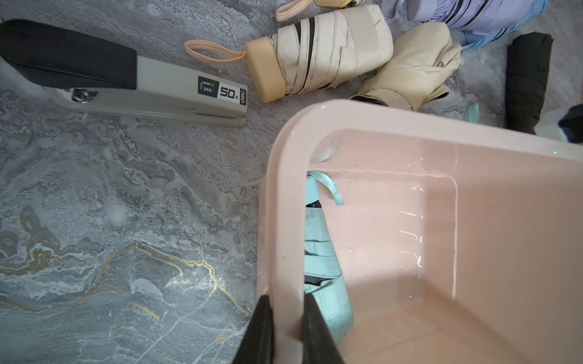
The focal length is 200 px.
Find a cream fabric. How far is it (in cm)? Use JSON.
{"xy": [405, 85], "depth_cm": 21.5}
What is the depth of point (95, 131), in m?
0.171
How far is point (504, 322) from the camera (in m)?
0.219
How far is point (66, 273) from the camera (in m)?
0.166
